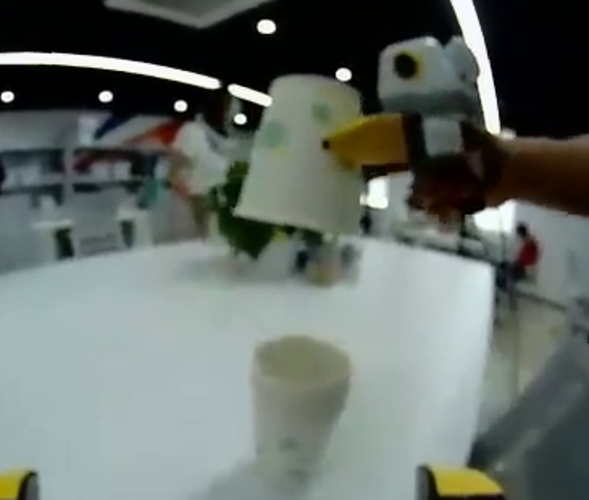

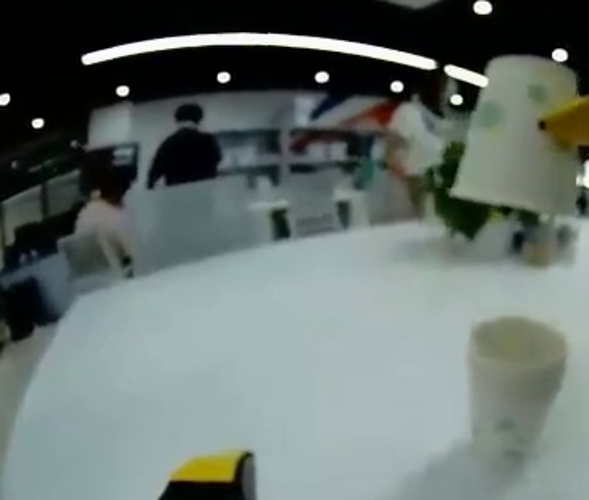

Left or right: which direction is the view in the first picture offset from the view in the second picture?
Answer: right
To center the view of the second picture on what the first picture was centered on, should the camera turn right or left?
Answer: right
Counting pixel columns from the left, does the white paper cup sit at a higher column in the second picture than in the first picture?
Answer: yes
